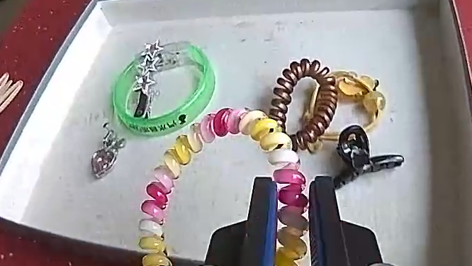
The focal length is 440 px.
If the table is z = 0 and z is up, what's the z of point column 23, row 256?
Its height is 0.0 centimetres.
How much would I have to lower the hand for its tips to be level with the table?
I'd estimate 9.9 centimetres.
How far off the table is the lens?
The camera is at 21.8 centimetres.
